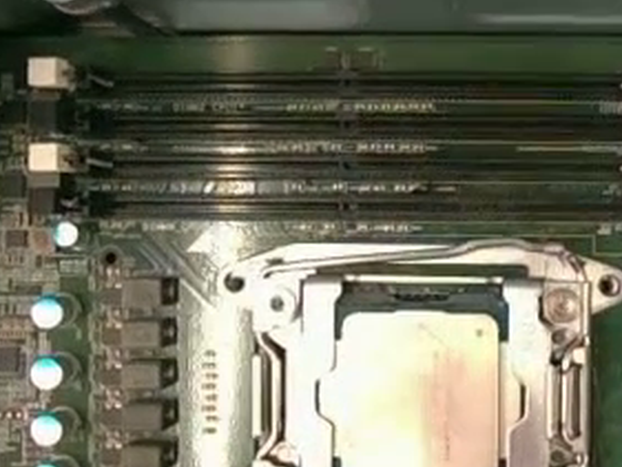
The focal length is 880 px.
Work out how far the cpu cover at (423, 271) is from the camera's viewpoint. Round it.

0.22 metres

Work out how far the surface at (244, 167) is from the camera's viewpoint. Round it.

0.23 metres

Work out how far the surface at (519, 346) is from the camera's viewpoint. Round it.

0.21 metres

Work out how far the surface at (87, 142) is from the camera's viewpoint. Round it.

0.23 metres

